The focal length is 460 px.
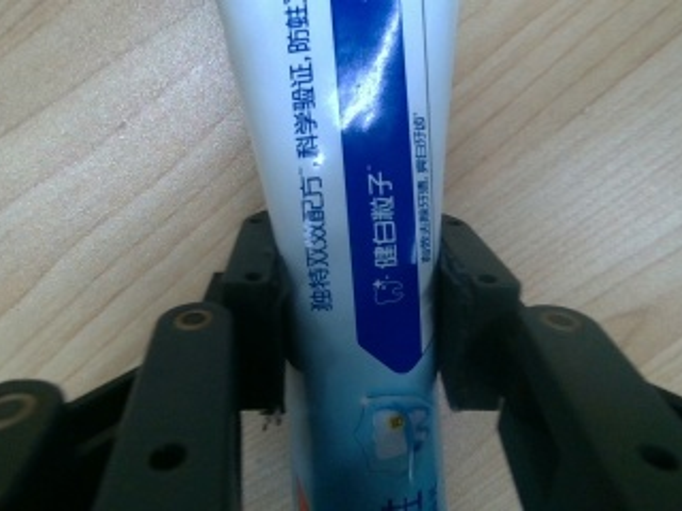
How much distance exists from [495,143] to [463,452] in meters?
0.084

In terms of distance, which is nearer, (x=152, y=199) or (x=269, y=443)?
(x=152, y=199)

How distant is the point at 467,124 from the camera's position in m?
0.108

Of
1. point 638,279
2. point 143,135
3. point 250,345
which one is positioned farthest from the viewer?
point 638,279

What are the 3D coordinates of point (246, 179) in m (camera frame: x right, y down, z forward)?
(-0.022, -0.018, 0.107)

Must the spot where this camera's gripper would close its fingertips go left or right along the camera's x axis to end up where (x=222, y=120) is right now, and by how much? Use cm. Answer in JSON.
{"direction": "left", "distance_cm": 3.2}

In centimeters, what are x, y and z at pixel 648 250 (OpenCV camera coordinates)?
(7.8, -0.1, 12.0)

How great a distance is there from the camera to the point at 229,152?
0.344ft

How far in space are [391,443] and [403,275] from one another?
31 mm

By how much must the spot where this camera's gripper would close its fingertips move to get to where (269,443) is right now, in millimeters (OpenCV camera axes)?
(-25, 50, 14)

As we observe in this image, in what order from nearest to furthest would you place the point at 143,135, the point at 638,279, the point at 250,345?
the point at 250,345 → the point at 143,135 → the point at 638,279

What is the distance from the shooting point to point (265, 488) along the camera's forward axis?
0.425 feet

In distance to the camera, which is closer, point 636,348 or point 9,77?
point 9,77

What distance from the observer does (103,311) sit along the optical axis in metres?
0.111

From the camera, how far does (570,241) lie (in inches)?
4.64

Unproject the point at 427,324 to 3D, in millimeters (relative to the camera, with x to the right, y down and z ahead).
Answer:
(15, 12, 82)

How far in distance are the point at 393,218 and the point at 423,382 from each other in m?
0.030

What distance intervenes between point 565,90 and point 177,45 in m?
0.088

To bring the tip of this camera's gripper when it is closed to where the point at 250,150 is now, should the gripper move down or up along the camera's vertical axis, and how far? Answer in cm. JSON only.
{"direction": "up", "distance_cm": 2.6}

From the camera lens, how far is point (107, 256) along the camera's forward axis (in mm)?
108

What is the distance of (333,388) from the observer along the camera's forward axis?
0.083 meters

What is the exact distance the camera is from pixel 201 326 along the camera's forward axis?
71 mm

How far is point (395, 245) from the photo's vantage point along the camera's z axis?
0.078 meters

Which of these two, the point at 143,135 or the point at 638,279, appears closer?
the point at 143,135

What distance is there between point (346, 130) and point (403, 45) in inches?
0.59

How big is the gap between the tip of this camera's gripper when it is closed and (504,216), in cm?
3.7
